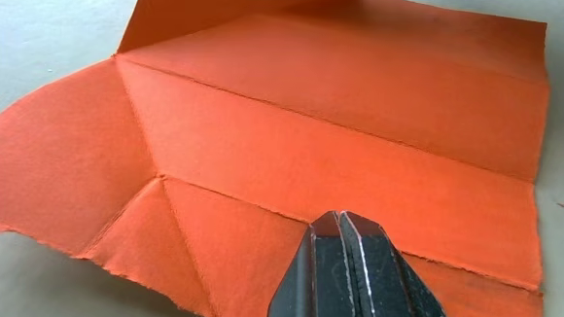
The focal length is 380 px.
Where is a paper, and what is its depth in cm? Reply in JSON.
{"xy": [264, 99], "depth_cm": 13.1}
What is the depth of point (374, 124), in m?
0.128
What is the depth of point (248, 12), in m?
0.153
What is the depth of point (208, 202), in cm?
10.3
